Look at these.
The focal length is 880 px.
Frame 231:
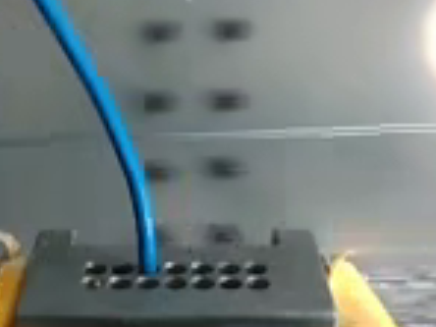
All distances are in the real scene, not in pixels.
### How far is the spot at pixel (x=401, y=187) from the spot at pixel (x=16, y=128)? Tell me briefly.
~17.3 cm

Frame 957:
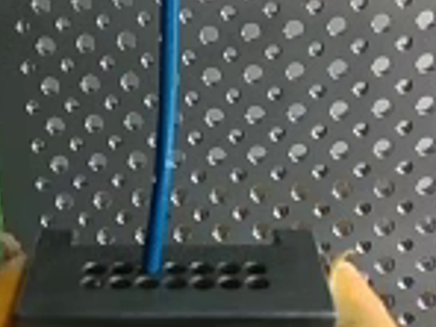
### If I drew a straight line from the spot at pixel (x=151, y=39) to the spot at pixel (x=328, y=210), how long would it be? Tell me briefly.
About 12.2 cm apart.

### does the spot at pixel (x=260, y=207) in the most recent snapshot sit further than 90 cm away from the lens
Nope

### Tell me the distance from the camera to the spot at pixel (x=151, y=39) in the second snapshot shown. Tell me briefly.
Somewhere near 42.5 cm.

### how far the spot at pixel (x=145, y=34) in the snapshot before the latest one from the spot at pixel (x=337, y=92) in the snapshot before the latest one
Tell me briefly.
About 8.7 cm, straight-line.

